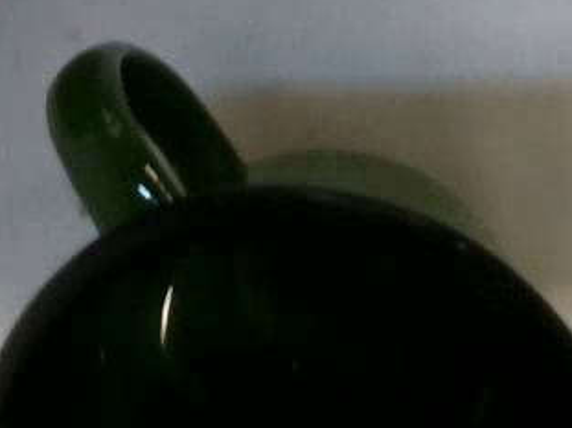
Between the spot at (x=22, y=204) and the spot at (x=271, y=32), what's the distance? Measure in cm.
roughly 6.2 centimetres
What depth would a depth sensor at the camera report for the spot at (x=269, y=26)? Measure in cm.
roughly 21.6 centimetres
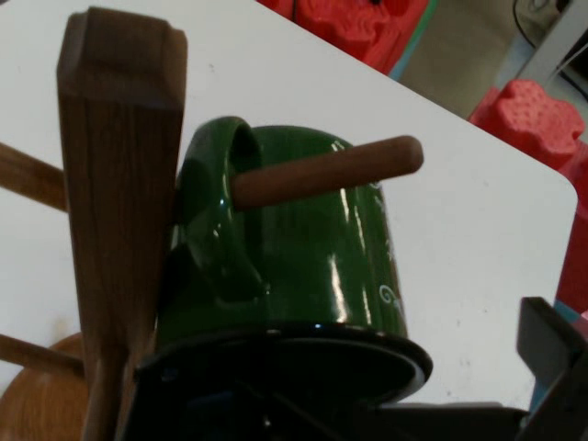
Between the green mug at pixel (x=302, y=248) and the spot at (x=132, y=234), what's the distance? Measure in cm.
roughly 4.6 centimetres
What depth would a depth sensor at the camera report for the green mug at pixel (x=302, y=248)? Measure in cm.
roughly 14.6 centimetres
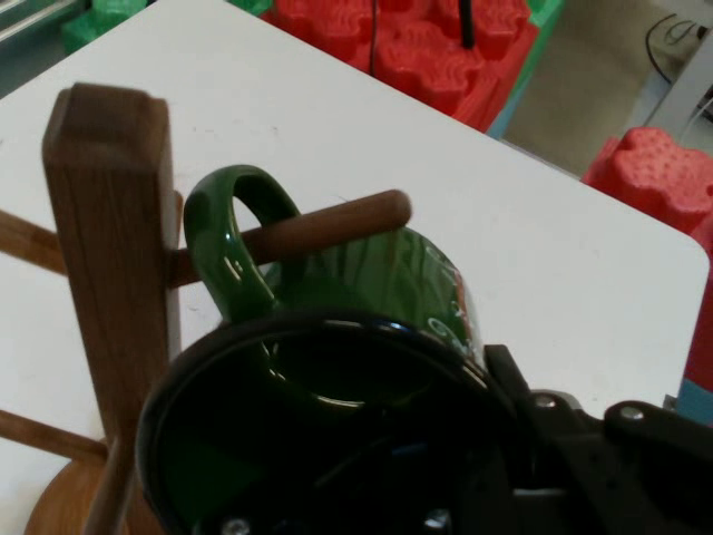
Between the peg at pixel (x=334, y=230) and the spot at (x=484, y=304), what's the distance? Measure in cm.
roughly 40.3 centimetres
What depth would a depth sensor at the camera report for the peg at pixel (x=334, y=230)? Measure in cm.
roughly 15.1 centimetres
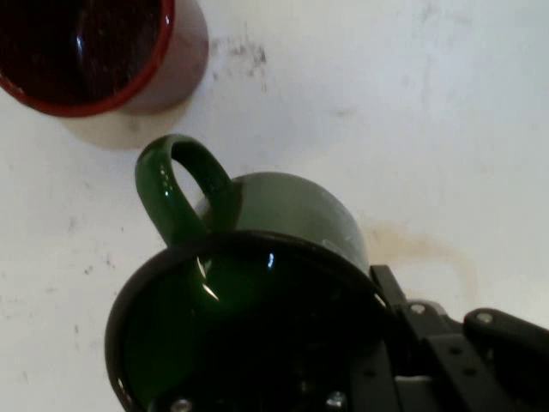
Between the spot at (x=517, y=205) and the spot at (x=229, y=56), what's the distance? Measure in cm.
roughly 19.2 centimetres
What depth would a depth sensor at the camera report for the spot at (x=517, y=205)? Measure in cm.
roughly 30.5 centimetres
